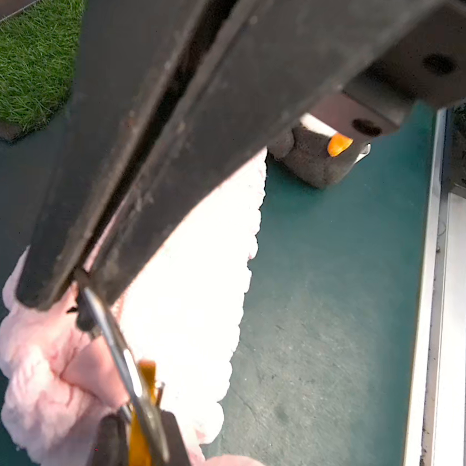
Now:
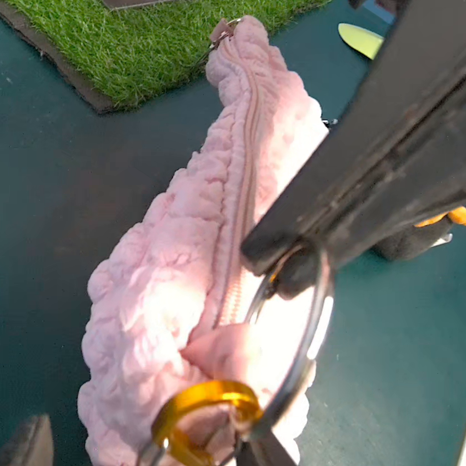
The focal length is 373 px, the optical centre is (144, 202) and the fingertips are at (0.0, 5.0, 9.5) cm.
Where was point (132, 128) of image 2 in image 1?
[47, 145]
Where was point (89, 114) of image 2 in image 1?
[0, 146]
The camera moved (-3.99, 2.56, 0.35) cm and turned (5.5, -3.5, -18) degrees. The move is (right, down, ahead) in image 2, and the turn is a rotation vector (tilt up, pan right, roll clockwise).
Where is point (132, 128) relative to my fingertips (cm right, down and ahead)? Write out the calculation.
Match in image 1: (47, 145)
Lens distortion: small
With the camera's turn undone = (47, 145) rotated by (-5.5, 3.5, 18) degrees = (88, 158)
Shift in x = 88 - 132 = -44 px
Pixels from centre = 88 - 144 = -56 px
Depth = (focal length * move right - pixels from centre * move ahead) / shift = (373 * (-3.99) - (-56) * 0.35) / (-44) = (-1488.27 - (-19.6)) / (-44) = -1468.67 / (-44) = 33.4 cm
Right of the camera: about -1.1 cm
Down from the camera: about -6.3 cm
Offset = (right, down, depth) - fingertips = (-1.1, -6.3, 33.4) - (0.0, 5.0, 9.5) = (-1.1, -11.3, 23.9) cm
Between the fingers? no
